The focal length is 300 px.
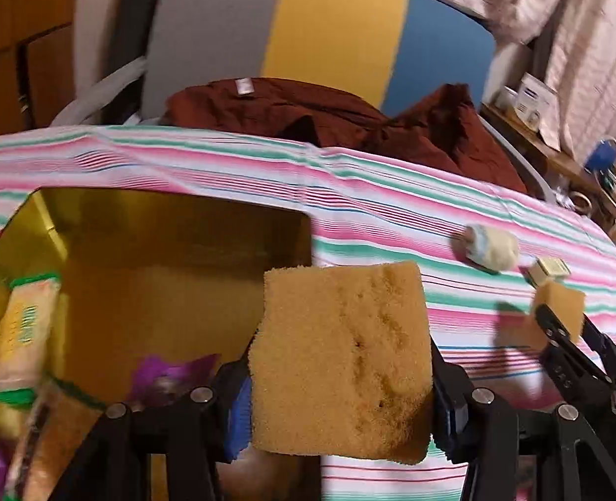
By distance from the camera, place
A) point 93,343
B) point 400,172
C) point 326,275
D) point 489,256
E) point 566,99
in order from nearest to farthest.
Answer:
point 326,275 → point 93,343 → point 489,256 → point 400,172 → point 566,99

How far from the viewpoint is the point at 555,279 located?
301 mm

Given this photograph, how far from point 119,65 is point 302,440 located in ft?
3.753

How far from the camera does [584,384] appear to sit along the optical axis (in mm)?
125

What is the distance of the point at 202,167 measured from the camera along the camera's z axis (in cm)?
33.0

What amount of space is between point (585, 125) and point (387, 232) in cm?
162.8

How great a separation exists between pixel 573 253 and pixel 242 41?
962mm

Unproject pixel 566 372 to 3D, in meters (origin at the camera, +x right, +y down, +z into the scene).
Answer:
(0.180, 0.087, 0.142)

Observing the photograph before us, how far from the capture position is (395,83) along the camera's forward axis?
0.805 m

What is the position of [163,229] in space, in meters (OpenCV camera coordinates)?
(-0.123, -0.018, 0.238)

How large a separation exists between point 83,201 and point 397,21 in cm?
92.6

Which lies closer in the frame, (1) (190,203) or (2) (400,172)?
(1) (190,203)

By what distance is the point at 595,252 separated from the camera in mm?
443

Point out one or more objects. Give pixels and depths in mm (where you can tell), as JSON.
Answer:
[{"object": "gold-lined box", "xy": [164, 217], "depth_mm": 229}, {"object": "thick yellow sponge", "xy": [342, 361], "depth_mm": 86}, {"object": "green-and-yellow packet", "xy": [28, 311]}]

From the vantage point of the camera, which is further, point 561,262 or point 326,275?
point 561,262

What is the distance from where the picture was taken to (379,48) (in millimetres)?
739

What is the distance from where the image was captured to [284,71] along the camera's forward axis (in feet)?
2.521

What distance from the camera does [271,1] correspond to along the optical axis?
64.1cm
